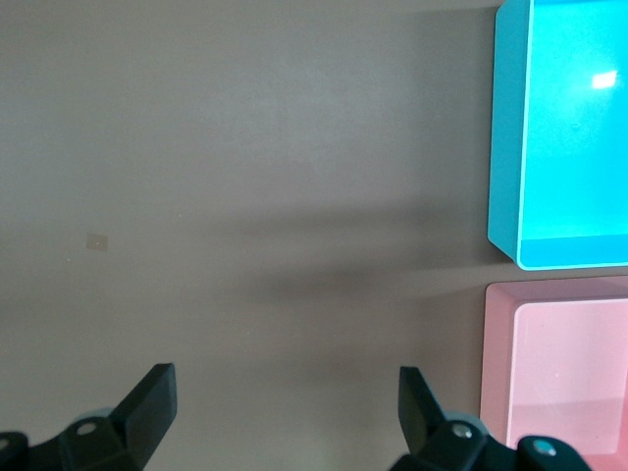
the spot at column 350, row 307 z-depth = 21.8 inches
the spot at column 52, row 251 depth estimate = 21.1 inches
farther of the spot at column 452, row 287 and the spot at column 140, row 435 = the spot at column 452, row 287
the spot at column 352, row 75 vs the spot at column 50, row 368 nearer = the spot at column 352, row 75
sensor-to-spot at column 379, row 30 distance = 18.8 inches
